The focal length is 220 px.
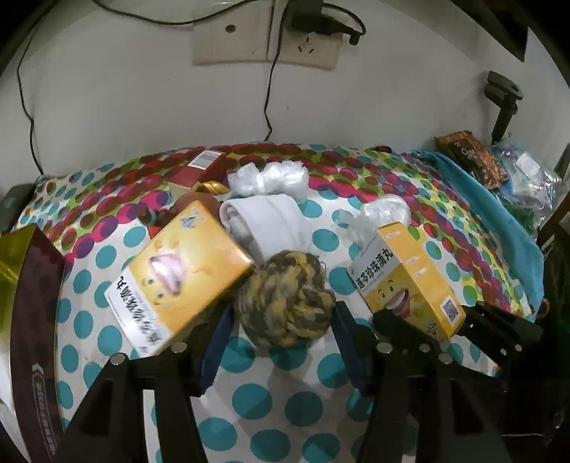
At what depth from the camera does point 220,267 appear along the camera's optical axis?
0.109m

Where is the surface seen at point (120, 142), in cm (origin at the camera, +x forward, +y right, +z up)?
(21.7, -22.3, 14.4)

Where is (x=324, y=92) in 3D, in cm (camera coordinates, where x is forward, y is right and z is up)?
(23.1, 5.5, 20.0)

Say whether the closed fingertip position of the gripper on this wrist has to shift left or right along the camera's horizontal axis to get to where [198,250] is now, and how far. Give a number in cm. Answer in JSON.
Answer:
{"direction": "left", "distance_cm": 4.4}

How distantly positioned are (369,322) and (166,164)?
0.905 feet

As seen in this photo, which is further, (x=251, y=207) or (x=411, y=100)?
(x=411, y=100)

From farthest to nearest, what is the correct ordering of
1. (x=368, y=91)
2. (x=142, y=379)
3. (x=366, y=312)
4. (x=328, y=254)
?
(x=368, y=91) > (x=328, y=254) > (x=366, y=312) > (x=142, y=379)

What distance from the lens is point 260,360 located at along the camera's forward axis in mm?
126

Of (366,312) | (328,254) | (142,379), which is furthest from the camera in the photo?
(328,254)

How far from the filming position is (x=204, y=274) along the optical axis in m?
0.108

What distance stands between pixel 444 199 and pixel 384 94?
7.22 inches

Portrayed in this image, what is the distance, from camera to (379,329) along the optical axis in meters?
0.133

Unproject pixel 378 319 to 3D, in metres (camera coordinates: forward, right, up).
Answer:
(0.134, 0.067, -0.051)

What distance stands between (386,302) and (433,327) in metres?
0.040

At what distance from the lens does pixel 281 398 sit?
0.370 feet

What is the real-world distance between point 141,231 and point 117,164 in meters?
0.158

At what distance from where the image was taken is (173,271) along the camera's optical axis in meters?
0.108

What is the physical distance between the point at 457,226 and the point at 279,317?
0.288 meters

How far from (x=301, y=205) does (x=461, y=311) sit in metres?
0.168

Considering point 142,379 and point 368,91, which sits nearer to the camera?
point 142,379

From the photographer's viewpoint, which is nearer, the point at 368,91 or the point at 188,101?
the point at 188,101

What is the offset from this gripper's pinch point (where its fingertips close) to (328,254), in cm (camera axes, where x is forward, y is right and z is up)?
(5.0, 3.9, 2.7)

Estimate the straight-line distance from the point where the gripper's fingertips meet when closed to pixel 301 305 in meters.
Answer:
0.031

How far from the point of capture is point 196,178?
0.177m

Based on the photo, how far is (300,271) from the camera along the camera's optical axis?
4.12 inches

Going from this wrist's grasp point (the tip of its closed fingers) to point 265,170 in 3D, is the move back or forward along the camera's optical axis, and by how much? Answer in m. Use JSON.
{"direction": "forward", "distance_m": 0.048}

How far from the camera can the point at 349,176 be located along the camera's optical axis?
0.825 ft
